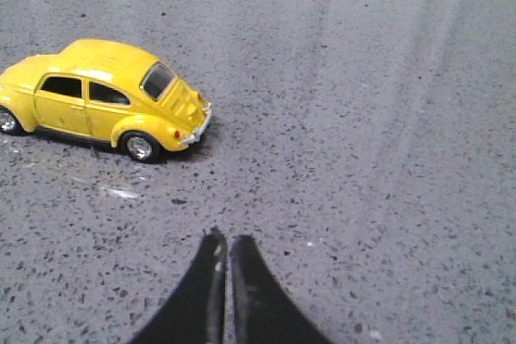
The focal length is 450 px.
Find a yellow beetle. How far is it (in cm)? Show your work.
Location: (106, 91)
Opposite edges: (1, 76), (210, 118)
Size in pixels = sqrt((210 - 1)^2 + (118 - 76)^2) = 213 px
Real size: about 10.3 cm
Depth = focal length * real size / size in pixels = 450 * 10.3 / 213 = 21.8 cm
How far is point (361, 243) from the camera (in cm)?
17.8
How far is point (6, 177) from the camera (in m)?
0.200
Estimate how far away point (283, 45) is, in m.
0.319
